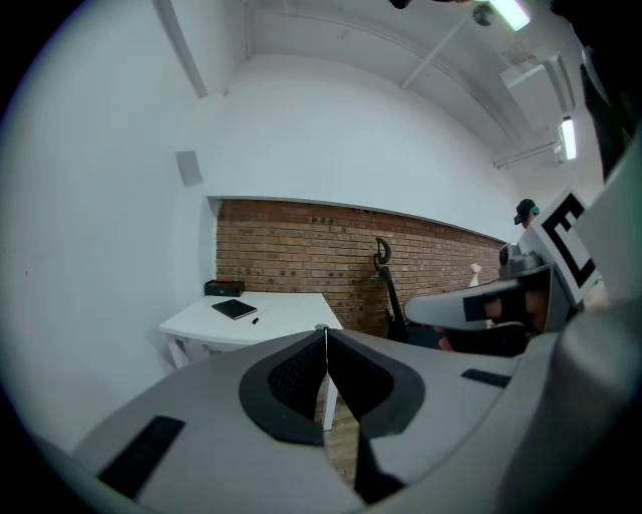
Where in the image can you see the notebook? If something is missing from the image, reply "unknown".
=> (x=235, y=310)
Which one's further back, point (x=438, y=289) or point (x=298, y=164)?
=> Point (x=438, y=289) is further away.
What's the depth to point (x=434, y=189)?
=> Its depth is about 117.2 cm.
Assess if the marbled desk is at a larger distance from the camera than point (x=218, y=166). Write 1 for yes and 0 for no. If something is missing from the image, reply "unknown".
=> unknown
